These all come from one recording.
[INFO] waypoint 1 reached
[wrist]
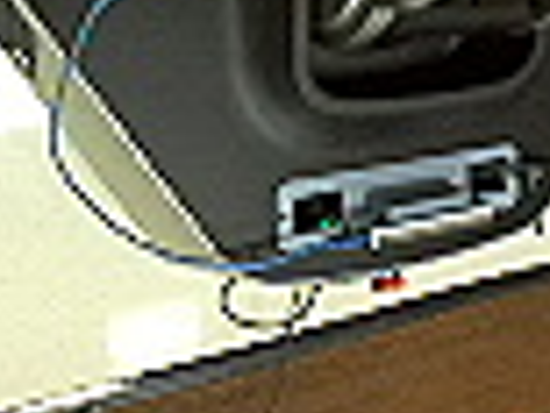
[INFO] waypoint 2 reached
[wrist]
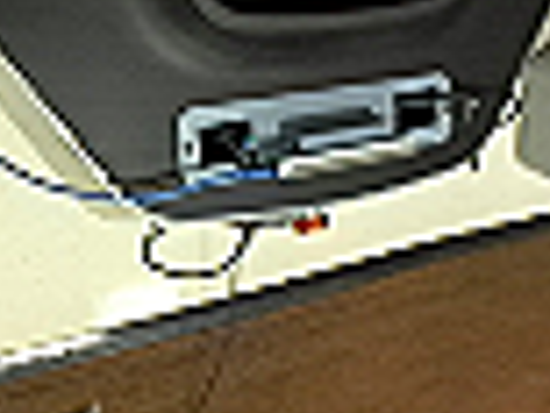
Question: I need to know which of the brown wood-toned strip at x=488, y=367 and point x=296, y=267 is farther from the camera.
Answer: The brown wood-toned strip at x=488, y=367.

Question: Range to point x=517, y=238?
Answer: 1166 mm.

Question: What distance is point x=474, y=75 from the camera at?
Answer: 531 mm.

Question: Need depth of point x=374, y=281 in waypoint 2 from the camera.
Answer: 1060 mm.

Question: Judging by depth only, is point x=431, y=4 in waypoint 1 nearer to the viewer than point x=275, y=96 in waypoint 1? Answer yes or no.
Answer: Yes.

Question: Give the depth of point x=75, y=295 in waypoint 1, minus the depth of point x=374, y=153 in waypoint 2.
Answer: 344 mm.

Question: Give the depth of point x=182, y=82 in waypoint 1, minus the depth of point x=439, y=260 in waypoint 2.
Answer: -690 mm.

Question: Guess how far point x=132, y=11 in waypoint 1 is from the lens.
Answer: 390 mm.

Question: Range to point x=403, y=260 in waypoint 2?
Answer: 1076 mm.

